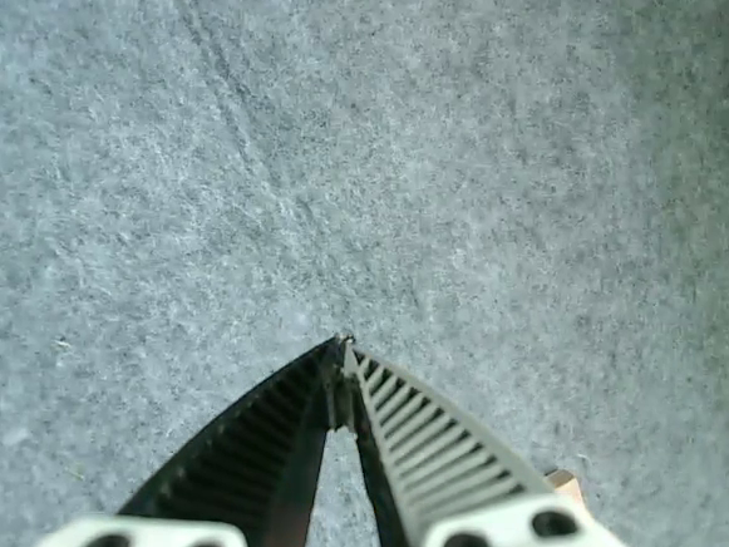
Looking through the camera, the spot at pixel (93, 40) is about 15.9 cm away.
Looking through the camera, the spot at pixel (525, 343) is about 21.9 cm away.
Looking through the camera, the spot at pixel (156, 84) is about 16.5 cm away.
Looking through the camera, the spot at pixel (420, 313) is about 20.2 cm away.
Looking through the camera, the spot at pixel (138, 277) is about 17.0 cm away.
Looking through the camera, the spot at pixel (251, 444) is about 9.7 cm away.
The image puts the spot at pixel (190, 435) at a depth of 18.3 cm.
